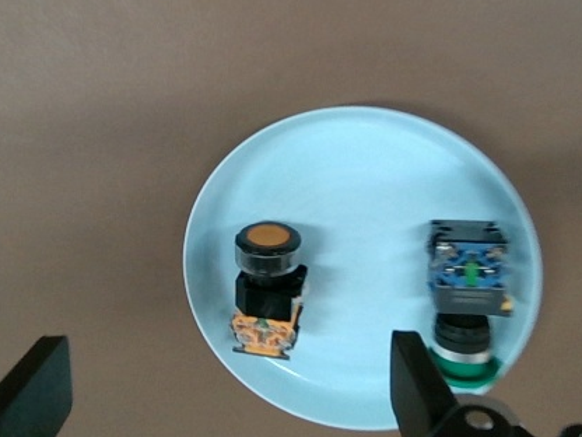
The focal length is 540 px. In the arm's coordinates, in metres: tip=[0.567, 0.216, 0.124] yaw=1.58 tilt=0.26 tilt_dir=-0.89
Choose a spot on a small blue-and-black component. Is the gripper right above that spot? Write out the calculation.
Small blue-and-black component: at (467, 268)
Where the gripper would land: (300, 193)
Gap right in the image ≈ 0.085 m
Gap up in the image ≈ -0.025 m
Image right, in the arm's axes = (cos(yaw), sin(yaw)) = (cos(1.58), sin(1.58)) = (-0.009, 1.000)
Image up, in the arm's axes = (-sin(yaw), cos(yaw)) = (-1.000, -0.009)
Move = gap right * image right + gap up * image up = 0.085 * (-0.009, 1.000) + (-0.025) * (-1.000, -0.009) = (0.024, 0.085) m
Goal = tip + move = (0.567, 0.216) + (0.024, 0.085) = (0.591, 0.301) m
Distance to move = sqrt(0.024^2 + 0.085^2) = 0.088 m
Lined up (within 0.02 m)? 0.088 >= 0.02, so no
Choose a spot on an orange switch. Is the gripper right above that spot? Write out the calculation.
Orange switch: at (269, 287)
Where the gripper would land: (300, 193)
Gap right in the image ≈ -0.013 m
Gap up in the image ≈ -0.043 m
Image right, in the arm's axes = (cos(yaw), sin(yaw)) = (cos(1.58), sin(1.58)) = (-0.009, 1.000)
Image up, in the arm's axes = (-sin(yaw), cos(yaw)) = (-1.000, -0.009)
Move = gap right * image right + gap up * image up = -0.013 * (-0.009, 1.000) + (-0.043) * (-1.000, -0.009) = (0.043, -0.013) m
Goal = tip + move = (0.567, 0.216) + (0.043, -0.013) = (0.610, 0.203) m
Distance to move = sqrt(0.043^2 + (-0.013)^2) = 0.045 m
Lined up (within 0.02 m)? 0.045 >= 0.02, so no
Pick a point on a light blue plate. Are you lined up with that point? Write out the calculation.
Light blue plate: at (375, 178)
Where the gripper would land: (300, 193)
Gap right in the image ≈ 0.039 m
Gap up in the image ≈ 0.011 m
Image right, in the arm's axes = (cos(yaw), sin(yaw)) = (cos(1.58), sin(1.58)) = (-0.009, 1.000)
Image up, in the arm's axes = (-sin(yaw), cos(yaw)) = (-1.000, -0.009)
Move = gap right * image right + gap up * image up = 0.039 * (-0.009, 1.000) + 0.011 * (-1.000, -0.009) = (-0.011, 0.039) m
Goal = tip + move = (0.567, 0.216) + (-0.011, 0.039) = (0.556, 0.255) m
Distance to move = sqrt((-0.011)^2 + 0.039^2) = 0.041 m
Lined up (within 0.02 m)? 0.041 >= 0.02, so no
